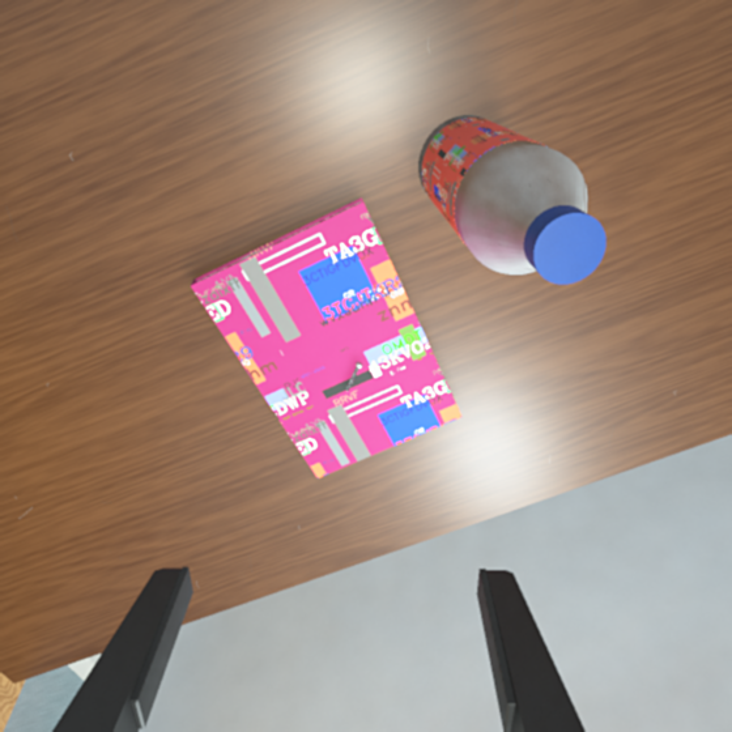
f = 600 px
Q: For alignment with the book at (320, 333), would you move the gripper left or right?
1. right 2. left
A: 2
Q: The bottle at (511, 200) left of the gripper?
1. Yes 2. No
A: 2
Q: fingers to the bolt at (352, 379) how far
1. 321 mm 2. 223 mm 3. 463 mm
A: 1
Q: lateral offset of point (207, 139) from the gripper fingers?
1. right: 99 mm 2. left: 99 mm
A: 2
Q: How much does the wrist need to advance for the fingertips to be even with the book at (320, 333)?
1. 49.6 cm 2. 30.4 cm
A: 2
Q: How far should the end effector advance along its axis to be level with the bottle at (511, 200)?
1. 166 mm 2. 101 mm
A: 1
